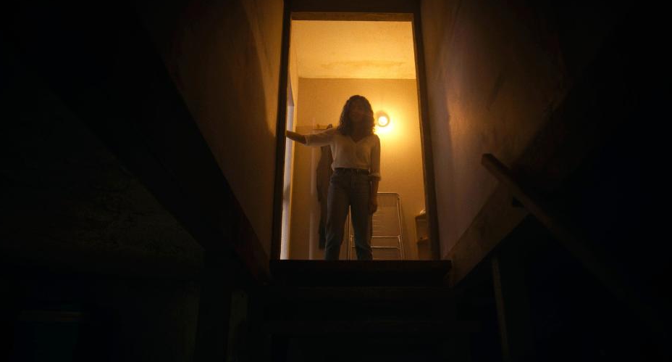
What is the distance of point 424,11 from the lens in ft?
12.4

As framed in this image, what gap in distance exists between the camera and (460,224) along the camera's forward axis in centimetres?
267

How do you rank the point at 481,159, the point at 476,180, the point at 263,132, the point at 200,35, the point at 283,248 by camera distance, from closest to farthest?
the point at 200,35, the point at 481,159, the point at 476,180, the point at 263,132, the point at 283,248

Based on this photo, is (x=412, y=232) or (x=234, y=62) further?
(x=412, y=232)

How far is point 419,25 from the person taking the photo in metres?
3.93

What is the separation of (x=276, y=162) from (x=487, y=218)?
167 centimetres

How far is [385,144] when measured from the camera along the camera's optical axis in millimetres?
5623

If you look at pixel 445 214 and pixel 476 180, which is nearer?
pixel 476 180

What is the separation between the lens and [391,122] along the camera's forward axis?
567 centimetres

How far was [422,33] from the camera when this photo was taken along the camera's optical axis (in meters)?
3.86

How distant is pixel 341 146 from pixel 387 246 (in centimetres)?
186

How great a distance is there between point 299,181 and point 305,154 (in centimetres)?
34

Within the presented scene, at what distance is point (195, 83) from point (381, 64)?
4.52m

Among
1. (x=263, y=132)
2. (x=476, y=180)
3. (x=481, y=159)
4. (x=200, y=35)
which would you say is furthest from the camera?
(x=263, y=132)

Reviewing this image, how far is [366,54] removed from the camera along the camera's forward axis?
5586 millimetres

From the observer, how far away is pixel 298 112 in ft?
18.7

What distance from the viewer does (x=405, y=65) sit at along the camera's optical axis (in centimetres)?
573

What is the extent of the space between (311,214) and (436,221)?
210 centimetres

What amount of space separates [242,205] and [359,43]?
12.3 feet

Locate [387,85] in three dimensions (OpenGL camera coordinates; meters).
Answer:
(0.63, 1.17, -5.90)

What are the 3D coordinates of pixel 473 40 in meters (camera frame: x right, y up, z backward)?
(0.67, 0.69, -2.35)

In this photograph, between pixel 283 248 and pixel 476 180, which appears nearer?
pixel 476 180

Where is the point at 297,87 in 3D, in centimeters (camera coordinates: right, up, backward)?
(-46, 113, -578)
